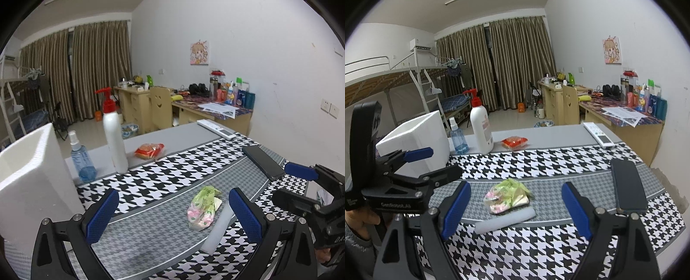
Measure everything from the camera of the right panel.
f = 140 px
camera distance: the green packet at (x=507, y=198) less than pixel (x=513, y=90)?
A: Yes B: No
A

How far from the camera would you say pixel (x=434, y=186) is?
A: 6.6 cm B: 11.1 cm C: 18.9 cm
B

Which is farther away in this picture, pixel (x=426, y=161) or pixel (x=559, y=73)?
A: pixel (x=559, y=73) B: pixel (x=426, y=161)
A

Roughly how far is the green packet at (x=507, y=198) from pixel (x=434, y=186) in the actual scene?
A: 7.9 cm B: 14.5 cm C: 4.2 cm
B

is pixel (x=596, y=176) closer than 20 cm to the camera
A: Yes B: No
B

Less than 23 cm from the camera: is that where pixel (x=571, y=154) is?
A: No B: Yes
A

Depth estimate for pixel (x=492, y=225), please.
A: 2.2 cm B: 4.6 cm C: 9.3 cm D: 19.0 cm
D

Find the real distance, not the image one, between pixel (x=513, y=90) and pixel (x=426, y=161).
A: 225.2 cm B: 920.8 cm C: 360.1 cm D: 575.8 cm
C

